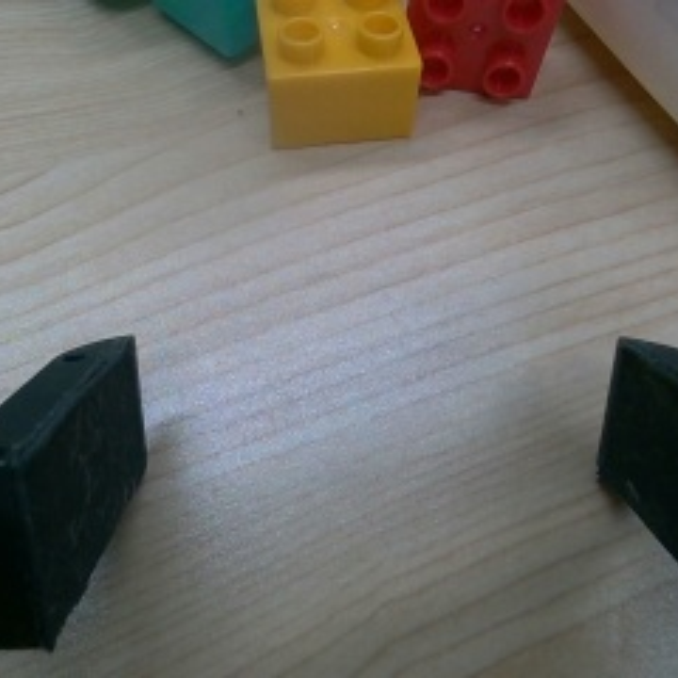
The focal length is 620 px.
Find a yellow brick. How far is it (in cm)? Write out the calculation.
Location: (337, 43)
Edge pixels: (266, 74), (418, 60)
Size in the image = sqrt((418 - 266)**2 + (74 - 60)**2) = 153 px
Actual size ~ 3.1 cm
Distance = focal length * actual size / size in the image = 620 * 3.1 / 153 = 12.6 cm
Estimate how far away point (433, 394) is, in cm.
10.9
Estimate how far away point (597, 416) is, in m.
0.107
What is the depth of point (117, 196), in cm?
13.1
